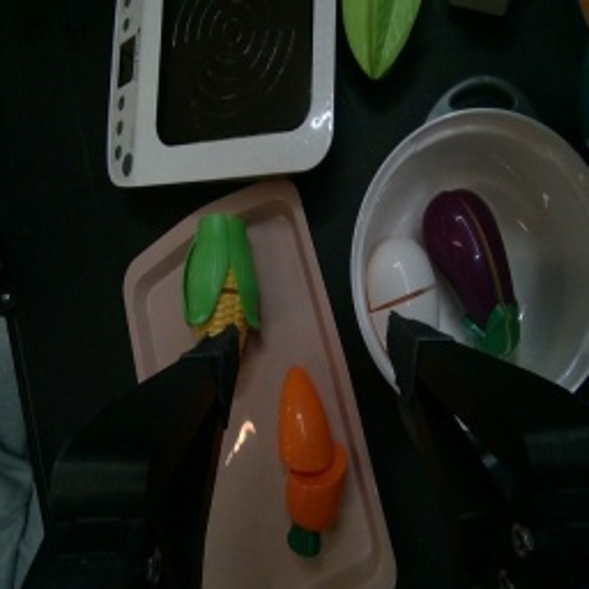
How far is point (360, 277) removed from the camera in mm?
186

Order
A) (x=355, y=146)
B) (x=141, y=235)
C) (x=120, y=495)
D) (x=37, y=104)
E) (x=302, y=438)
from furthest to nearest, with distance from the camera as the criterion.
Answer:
(x=37, y=104) > (x=141, y=235) > (x=355, y=146) > (x=302, y=438) > (x=120, y=495)

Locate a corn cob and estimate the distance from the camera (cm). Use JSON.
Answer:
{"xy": [219, 272], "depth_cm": 22.4}

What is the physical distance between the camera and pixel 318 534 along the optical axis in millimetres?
213

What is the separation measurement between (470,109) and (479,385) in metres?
0.136

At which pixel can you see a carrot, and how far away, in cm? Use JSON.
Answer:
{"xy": [311, 452], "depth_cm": 20.4}

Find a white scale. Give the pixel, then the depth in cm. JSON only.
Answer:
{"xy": [219, 83], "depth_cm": 24.5}

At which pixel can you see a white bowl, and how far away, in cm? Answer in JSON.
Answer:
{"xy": [534, 162], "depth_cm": 17.2}

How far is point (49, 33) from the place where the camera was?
34.7 cm

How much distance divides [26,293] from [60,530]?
0.322 meters

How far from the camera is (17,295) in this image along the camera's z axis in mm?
324

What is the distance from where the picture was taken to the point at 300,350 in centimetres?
24.3

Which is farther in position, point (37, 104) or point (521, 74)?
point (37, 104)

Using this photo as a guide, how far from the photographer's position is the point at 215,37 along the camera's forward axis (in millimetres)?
250

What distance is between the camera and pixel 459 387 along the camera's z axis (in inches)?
3.71

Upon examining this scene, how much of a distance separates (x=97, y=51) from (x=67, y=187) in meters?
0.097

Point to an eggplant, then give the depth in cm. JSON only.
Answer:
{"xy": [472, 242], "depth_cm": 18.7}

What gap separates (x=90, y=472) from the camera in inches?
2.75

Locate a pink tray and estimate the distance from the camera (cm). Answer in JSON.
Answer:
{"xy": [162, 277], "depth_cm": 27.8}

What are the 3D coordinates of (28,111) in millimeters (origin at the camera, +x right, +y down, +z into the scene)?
(-257, -131, 344)

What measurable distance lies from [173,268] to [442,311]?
0.192 meters

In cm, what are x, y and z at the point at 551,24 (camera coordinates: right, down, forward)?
(15.5, -12.3, 21.8)

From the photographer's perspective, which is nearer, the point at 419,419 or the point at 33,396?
the point at 419,419
